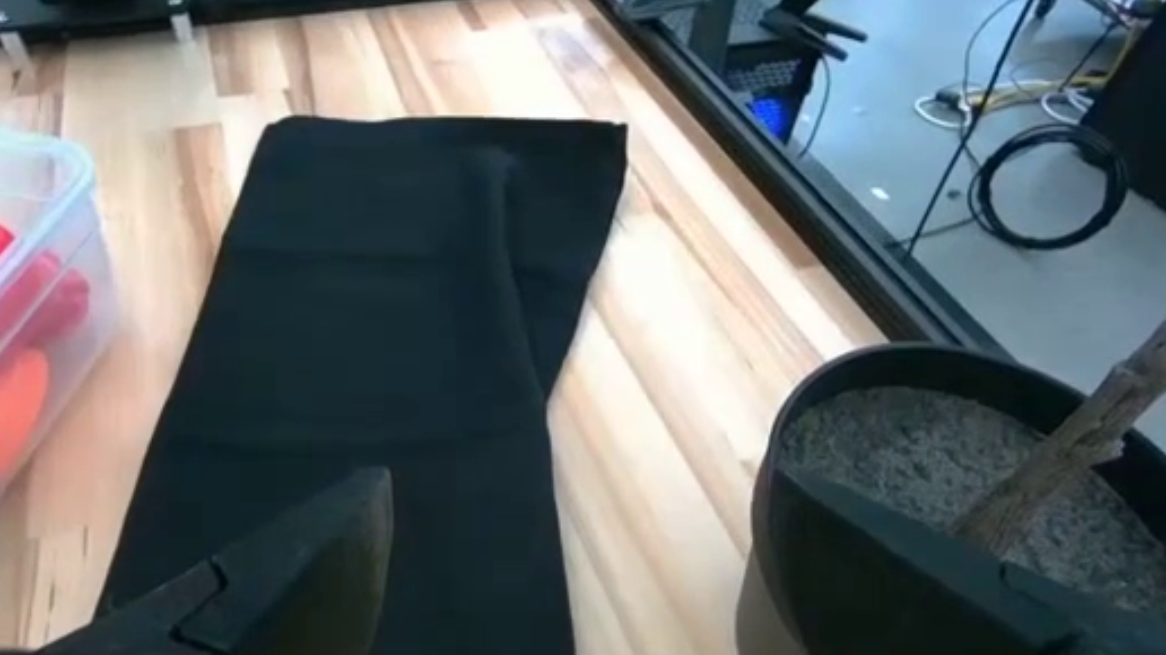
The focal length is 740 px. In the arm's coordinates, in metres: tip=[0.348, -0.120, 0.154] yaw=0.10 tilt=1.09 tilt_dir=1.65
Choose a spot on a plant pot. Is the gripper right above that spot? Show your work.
Plant pot: pixel (959, 502)
Going straight down, the gripper lands: below the image
Error right in the image ≈ 0.116 m
Error up in the image ≈ 0.053 m
Image right, in the arm's axes = (cos(yaw), sin(yaw)) = (cos(0.10), sin(0.10)) = (0.995, 0.100)
Image up, in the arm's axes = (-sin(yaw), cos(yaw)) = (-0.100, 0.995)
Move = error right × image right + error up × image up = 0.116 × (0.995, 0.100) + 0.053 × (-0.100, 0.995) = (0.110, 0.064) m
Target = tip + move = (0.348, -0.120) + (0.110, 0.064) = (0.458, -0.056) m
Distance to move = √(0.110² + 0.064²) = 0.127 m
Lined up (within 0.02 m)? 0.127 ≥ 0.02, so no
